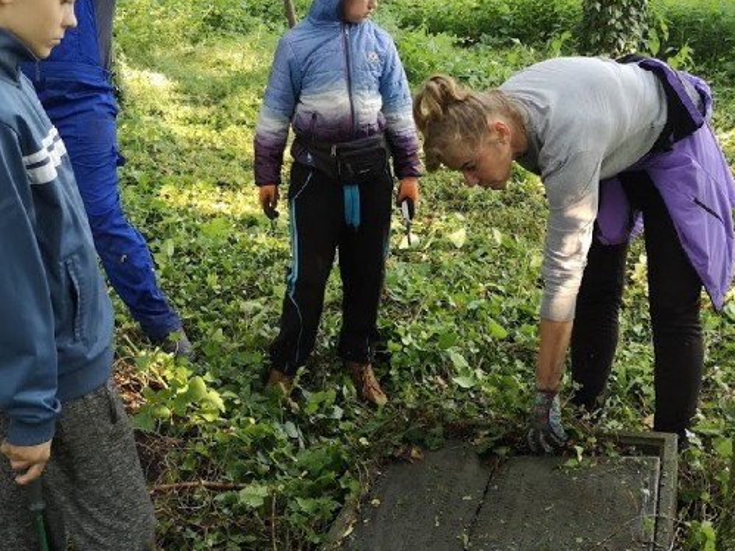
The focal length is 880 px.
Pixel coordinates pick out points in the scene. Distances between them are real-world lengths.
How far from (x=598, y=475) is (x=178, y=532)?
4.69 feet

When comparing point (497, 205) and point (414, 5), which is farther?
point (414, 5)

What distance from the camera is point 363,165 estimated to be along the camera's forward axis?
352 cm

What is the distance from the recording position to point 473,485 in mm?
3077

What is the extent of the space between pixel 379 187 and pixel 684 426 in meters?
1.49

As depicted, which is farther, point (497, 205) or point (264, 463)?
point (497, 205)

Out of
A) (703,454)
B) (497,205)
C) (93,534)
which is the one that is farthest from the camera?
(497,205)

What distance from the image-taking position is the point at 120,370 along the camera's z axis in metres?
3.80

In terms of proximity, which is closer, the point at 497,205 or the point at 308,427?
the point at 308,427

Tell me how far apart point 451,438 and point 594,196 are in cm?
116

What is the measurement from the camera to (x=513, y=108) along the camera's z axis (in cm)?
263

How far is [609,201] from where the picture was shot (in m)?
3.19

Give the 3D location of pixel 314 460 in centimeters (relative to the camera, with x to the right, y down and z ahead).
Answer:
(-20, 68, 331)

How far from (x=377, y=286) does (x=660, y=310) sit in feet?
4.01

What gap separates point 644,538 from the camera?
2685mm

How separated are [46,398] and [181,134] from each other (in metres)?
6.46

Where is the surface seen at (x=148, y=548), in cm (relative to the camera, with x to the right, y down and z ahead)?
(-55, 69, 227)

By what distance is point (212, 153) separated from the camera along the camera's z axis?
746cm

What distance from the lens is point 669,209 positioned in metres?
3.02

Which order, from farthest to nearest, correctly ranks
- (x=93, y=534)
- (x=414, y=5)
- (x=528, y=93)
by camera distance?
(x=414, y=5)
(x=528, y=93)
(x=93, y=534)

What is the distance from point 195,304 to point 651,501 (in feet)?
8.61

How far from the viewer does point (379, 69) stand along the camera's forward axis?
355 centimetres

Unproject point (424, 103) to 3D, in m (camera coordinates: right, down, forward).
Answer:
(0.18, -0.53, 2.68)
